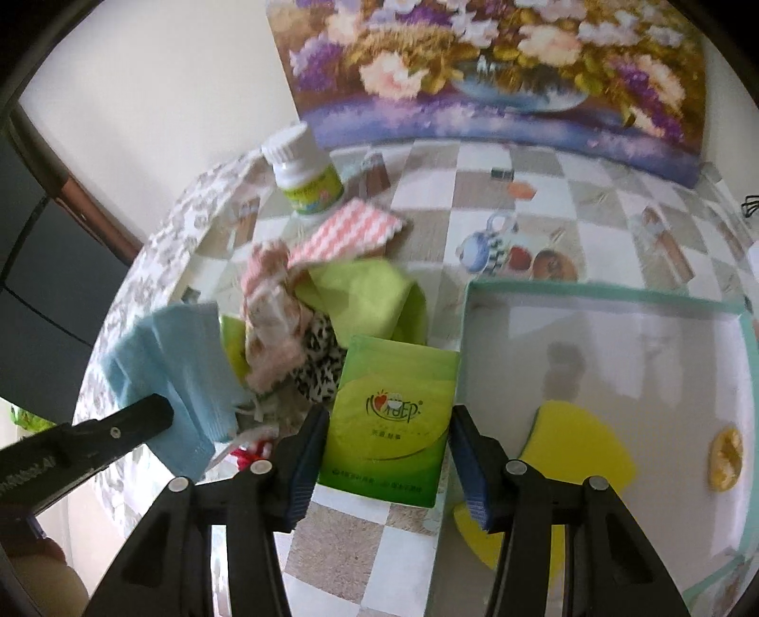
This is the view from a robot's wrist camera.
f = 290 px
Moving the blue cloth at (172, 354) toward the green tissue pack at (391, 416): is that a move to the left or to the right in this view?
A. left B. right

B

State whether the yellow sponge at (570, 446) lies to the right or left of the green tissue pack at (391, 416) as seen in the image.
A. right B. left

A

Does the green tissue pack at (391, 416) span more than 2 cm in width?
A. Yes B. No

A

